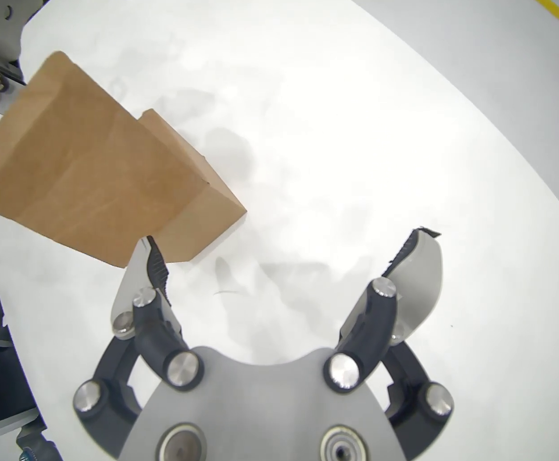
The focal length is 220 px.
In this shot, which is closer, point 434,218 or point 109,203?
point 109,203

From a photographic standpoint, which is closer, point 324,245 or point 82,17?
point 324,245

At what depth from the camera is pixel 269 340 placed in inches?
7.83

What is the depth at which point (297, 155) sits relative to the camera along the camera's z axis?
0.21 metres

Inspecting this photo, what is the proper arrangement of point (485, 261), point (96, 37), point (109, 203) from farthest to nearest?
point (96, 37), point (485, 261), point (109, 203)

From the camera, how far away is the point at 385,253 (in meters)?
0.19

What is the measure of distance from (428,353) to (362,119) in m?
0.22

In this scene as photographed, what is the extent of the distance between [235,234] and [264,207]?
1.55 inches

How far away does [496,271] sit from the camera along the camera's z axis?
0.18 meters

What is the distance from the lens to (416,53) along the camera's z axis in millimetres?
207

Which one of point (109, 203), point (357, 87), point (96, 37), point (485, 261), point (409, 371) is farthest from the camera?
point (96, 37)

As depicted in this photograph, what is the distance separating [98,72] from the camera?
267 mm

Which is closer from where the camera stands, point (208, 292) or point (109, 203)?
point (109, 203)

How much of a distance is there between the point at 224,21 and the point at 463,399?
1.529 ft

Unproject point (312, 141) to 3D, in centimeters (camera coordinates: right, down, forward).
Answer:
(3.1, -8.9, 21.4)

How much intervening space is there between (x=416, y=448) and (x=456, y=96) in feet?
0.89

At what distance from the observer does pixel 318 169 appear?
21.0cm

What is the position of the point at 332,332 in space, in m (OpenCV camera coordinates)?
(0.045, 0.090, 0.192)

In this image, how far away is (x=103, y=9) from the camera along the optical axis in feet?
0.93

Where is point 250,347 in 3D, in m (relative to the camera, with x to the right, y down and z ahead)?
(-0.029, 0.109, 0.200)

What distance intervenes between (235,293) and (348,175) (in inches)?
6.19

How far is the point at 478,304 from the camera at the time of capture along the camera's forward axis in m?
0.18

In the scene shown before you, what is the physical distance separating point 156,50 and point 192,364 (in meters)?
0.37
